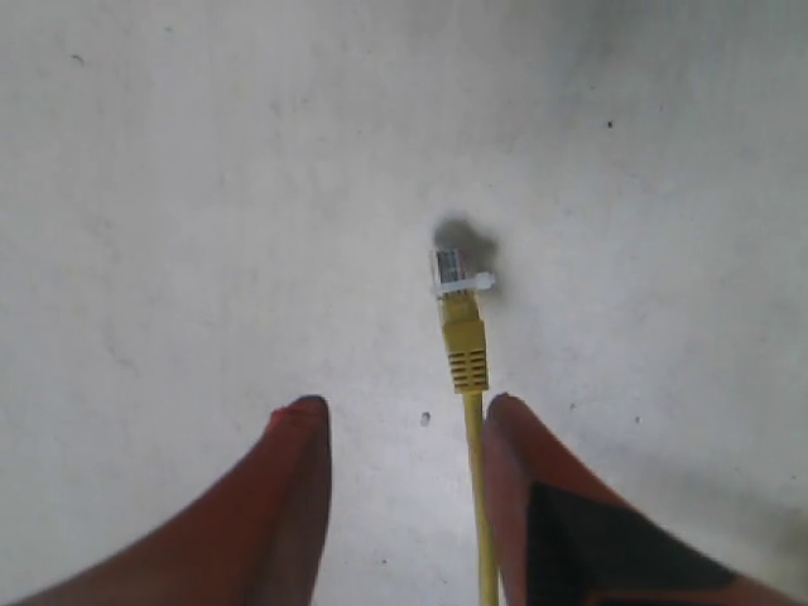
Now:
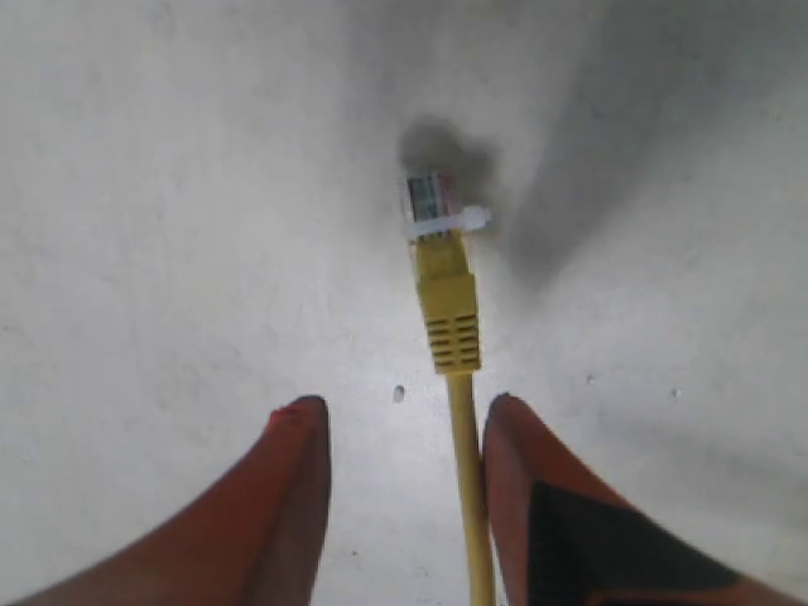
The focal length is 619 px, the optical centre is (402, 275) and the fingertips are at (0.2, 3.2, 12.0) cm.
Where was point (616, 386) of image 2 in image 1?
[594, 414]
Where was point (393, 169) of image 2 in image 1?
[425, 247]
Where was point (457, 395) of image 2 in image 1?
[470, 411]
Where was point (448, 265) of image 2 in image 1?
[465, 314]
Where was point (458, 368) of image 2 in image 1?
[472, 388]
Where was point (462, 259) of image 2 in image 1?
[475, 310]
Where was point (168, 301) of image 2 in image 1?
[252, 340]
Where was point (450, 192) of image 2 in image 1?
[466, 262]
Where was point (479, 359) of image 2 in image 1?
[487, 382]
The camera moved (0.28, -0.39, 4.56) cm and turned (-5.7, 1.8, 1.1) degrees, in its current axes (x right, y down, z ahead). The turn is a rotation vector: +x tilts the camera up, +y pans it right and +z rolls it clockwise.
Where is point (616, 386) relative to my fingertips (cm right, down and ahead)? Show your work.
Match in image 1: (594, 414)
Lens distortion: small
Corrected for the turn = (594, 414) rotated by (5.7, -1.8, -1.1) degrees = (572, 346)
Disparity in x = 572 - 616 = -44 px
Pixels from centre = 572 - 402 = 170 px
Depth = (focal length * move right - pixels from centre * move ahead) / disparity = (619 * 0.28 - 170 * 4.56) / (-44) = (173.32 - 775.2) / (-44) = -601.88 / (-44) = 13.7 cm
Right of the camera = (x - centre x) * depth / focal length = (616 - 402) * 13.7 / 619 = 4.7 cm
Down from the camera = (y - centre y) * depth / focal length = (386 - 275) * 13.7 / 619 = 2.5 cm
From the fingertips = (right, down, depth) - fingertips = (4.7, 2.5, 13.7) - (0.2, 3.2, 12.0) = (4.5, -0.7, 1.7) cm
Would closing now pinch that exact spot? no
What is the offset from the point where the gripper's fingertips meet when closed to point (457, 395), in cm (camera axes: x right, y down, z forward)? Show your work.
Match in image 1: (470, 411)
Lens distortion: small
Corrected for the turn = (470, 411) rotated by (5.7, -1.8, -1.1) degrees = (451, 346)
Disparity in y = 346 - 395 = -49 px
Pixels from centre = 346 - 275 = 71 px
Depth = (focal length * move down - pixels from centre * move ahead) / disparity = (619 * (-0.39) - 71 * 4.56) / (-49) = (-241.41 - 323.76) / (-49) = -565.17 / (-49) = 11.5 cm
Right of the camera = (x - centre x) * depth / focal length = (457 - 402) * 11.5 / 619 = 1.0 cm
Down from the camera = (y - centre y) * depth / focal length = (395 - 275) * 11.5 / 619 = 2.2 cm
From the fingertips = (right, down, depth) - fingertips = (1.0, 2.2, 11.5) - (0.2, 3.2, 12.0) = (0.8, -1.0, -0.5) cm
Would closing now pinch that exact spot? maybe
